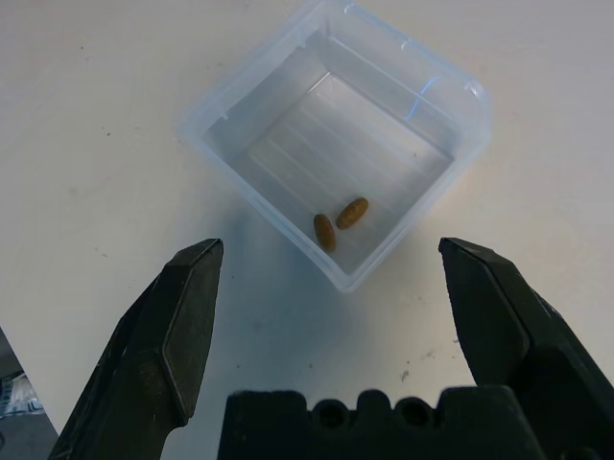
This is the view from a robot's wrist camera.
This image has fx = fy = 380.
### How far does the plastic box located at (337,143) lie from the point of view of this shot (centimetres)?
about 19.6 centimetres

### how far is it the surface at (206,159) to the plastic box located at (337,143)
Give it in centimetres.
about 6.8 centimetres

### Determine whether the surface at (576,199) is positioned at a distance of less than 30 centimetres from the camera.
yes

